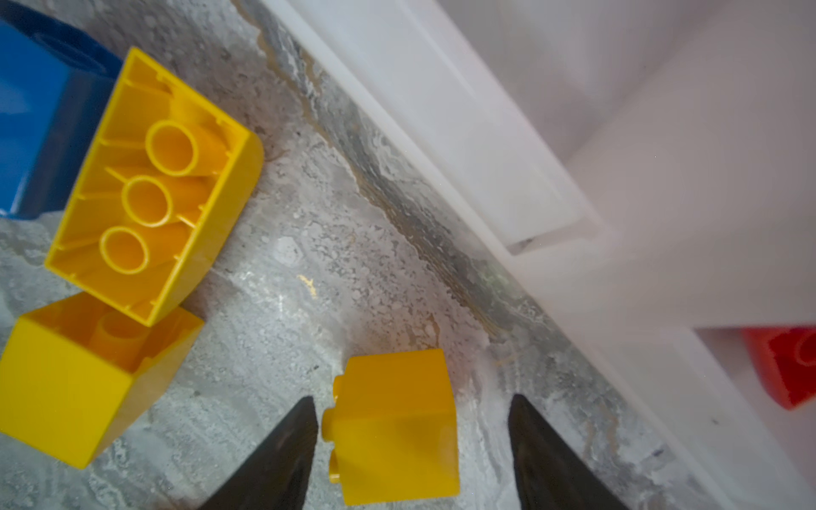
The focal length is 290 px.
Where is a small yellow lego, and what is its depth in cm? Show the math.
Location: (392, 424)
Edge pixels: (321, 433), (456, 421)
Size in the image = √((456 − 321)² + (433 − 421)²) = 136 px
Physical size ≈ 4.3 cm
Depth = focal length × physical size / size in the image = 290 × 4.3 / 136 = 9.2 cm
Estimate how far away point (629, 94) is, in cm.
9.4
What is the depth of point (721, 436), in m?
0.08
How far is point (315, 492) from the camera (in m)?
0.13
